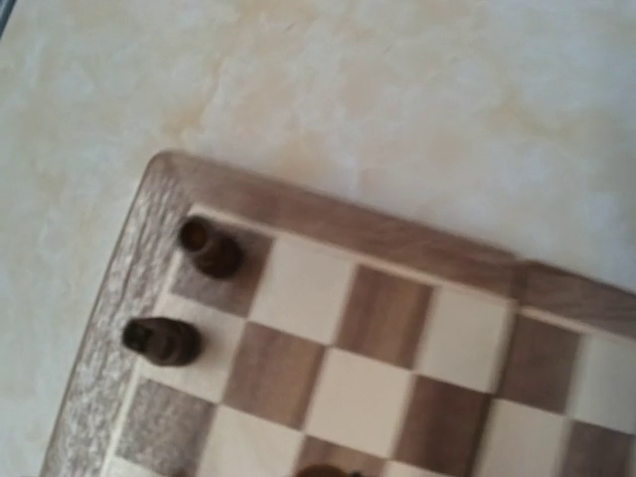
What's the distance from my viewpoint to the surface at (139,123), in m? about 0.220 m
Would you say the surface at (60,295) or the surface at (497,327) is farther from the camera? the surface at (60,295)
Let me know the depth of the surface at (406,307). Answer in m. about 0.172 m
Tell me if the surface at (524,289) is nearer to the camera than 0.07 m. no
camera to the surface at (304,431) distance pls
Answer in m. about 0.163 m
